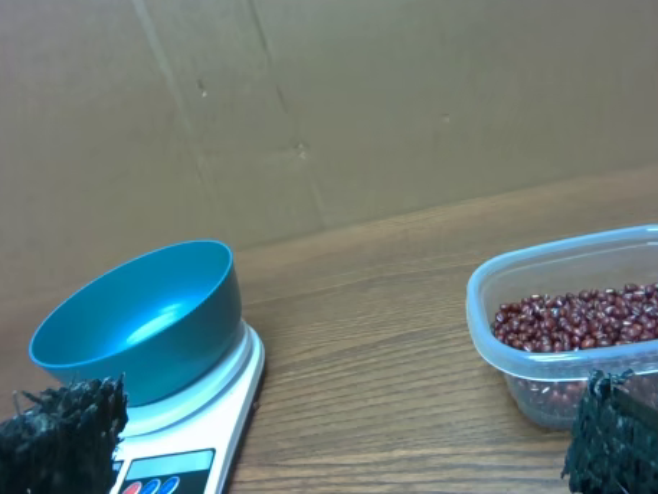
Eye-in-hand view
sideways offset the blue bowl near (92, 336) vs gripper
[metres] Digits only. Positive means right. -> -0.234
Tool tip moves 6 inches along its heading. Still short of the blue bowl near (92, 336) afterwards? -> yes
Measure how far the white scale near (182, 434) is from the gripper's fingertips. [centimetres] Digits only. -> 29.4
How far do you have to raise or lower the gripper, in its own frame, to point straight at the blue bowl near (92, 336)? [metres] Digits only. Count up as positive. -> -0.185
